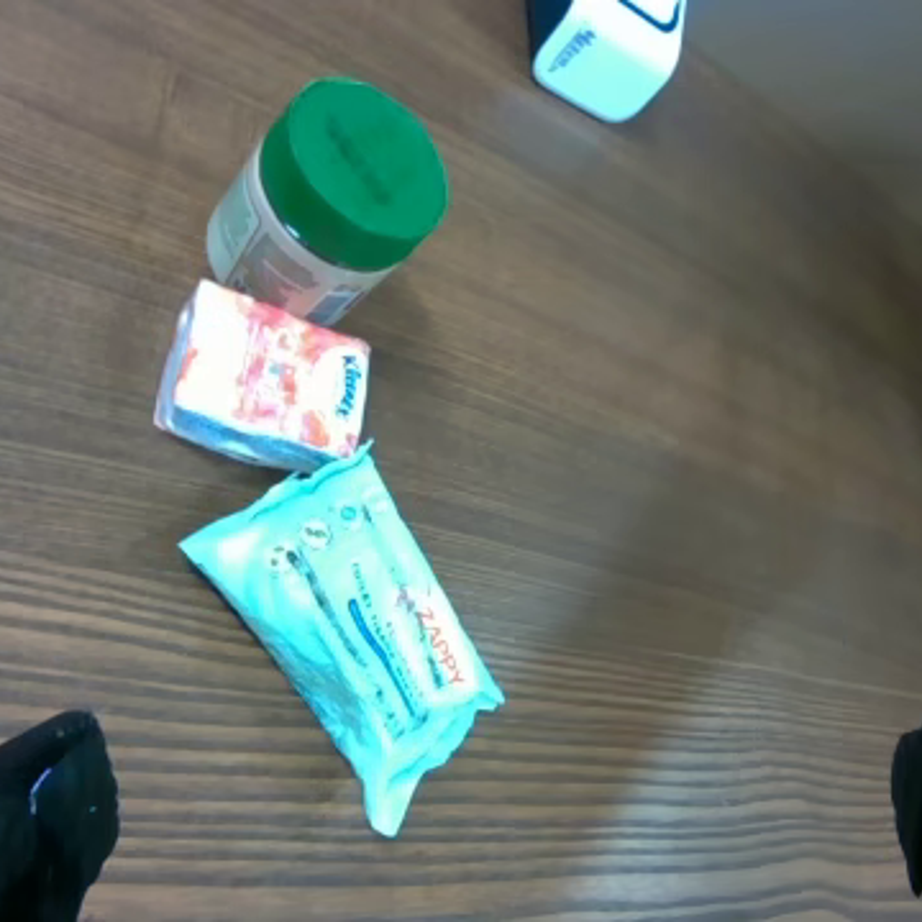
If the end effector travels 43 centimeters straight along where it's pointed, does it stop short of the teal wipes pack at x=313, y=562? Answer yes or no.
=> no
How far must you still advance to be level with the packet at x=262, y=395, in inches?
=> 8.3 inches
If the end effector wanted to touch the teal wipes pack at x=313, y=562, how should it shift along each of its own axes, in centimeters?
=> 7.1 centimeters left, 8.8 centimeters down, 17.6 centimeters forward
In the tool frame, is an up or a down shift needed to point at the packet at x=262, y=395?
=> down
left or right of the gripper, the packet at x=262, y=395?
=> left
